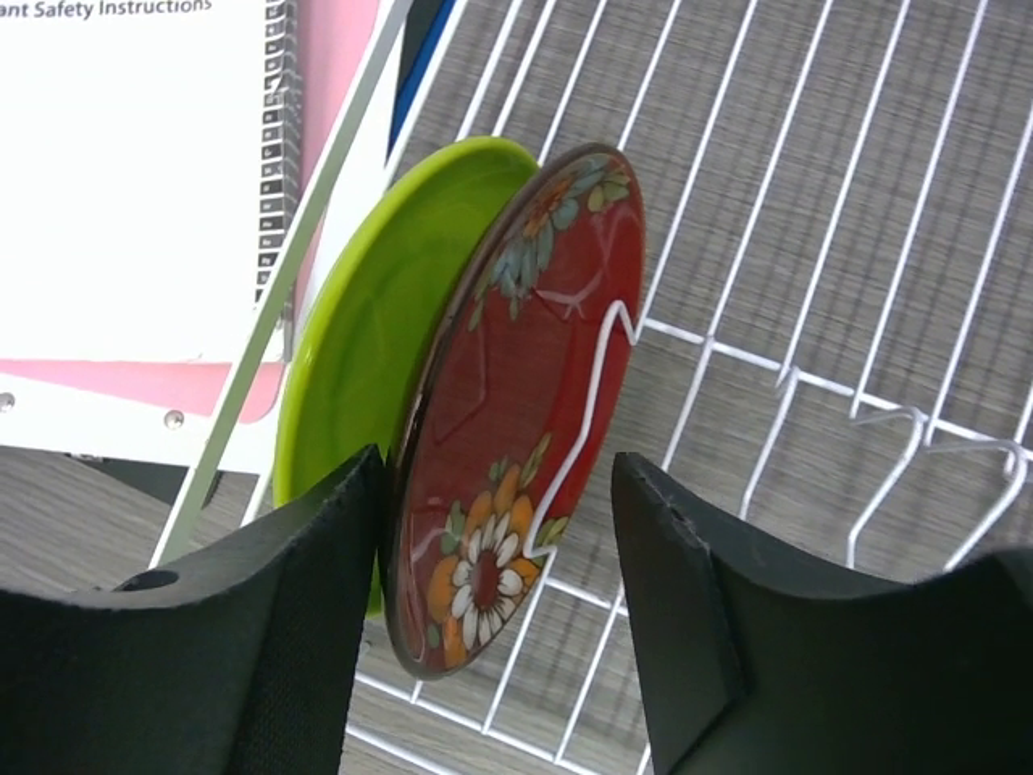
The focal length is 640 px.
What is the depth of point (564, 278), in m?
0.185
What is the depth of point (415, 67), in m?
0.290
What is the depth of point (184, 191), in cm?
26.8
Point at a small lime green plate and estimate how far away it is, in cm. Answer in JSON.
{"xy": [381, 299], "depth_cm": 14.6}
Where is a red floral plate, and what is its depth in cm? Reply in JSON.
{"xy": [493, 427], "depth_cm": 17.7}
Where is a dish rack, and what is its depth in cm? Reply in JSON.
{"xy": [830, 380], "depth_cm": 26.5}
